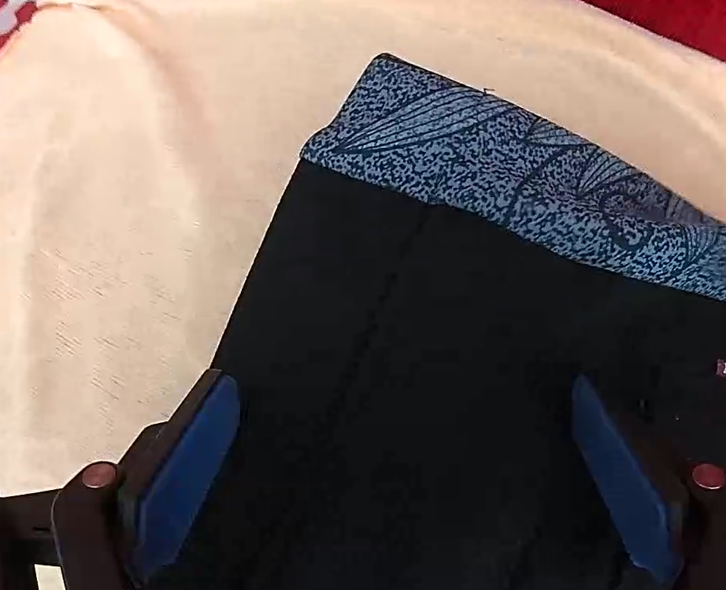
pixel column 447, row 386 / the pants located at column 475, row 377 distance (centimeters) = 1
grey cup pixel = Not found
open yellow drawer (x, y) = Not in this picture
